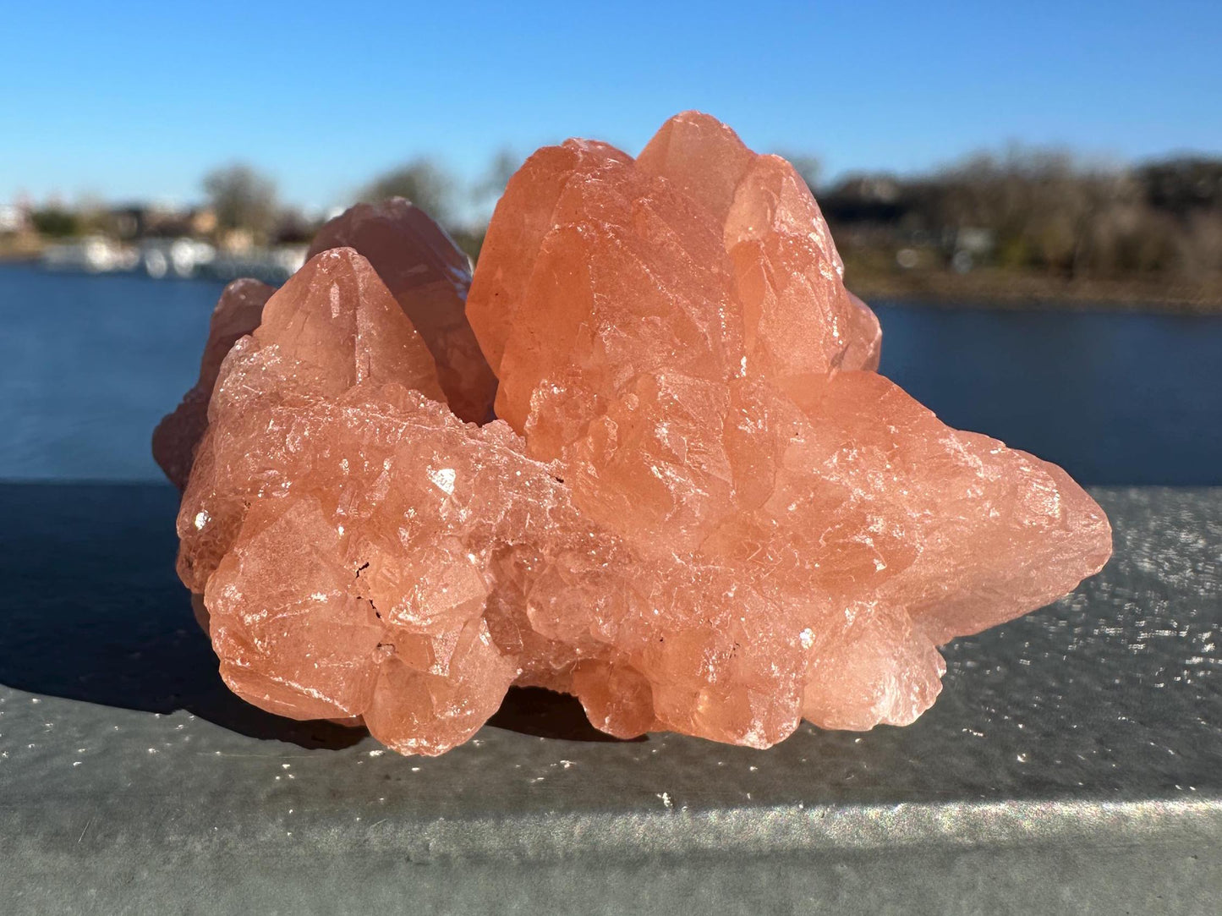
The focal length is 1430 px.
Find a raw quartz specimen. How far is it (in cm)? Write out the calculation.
Position in the image: (611, 479)
Edge pixels: (194, 479), (1065, 479)
Span in the image = 1065 - 194 = 871 px
True span ≈ 7.7 cm
Distance from the camera = focal length * true span / span in the image = 1430 * 7.7 / 871 = 12.6 cm
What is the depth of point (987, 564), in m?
0.132
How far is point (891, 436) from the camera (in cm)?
12.8
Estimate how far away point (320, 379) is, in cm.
13.3
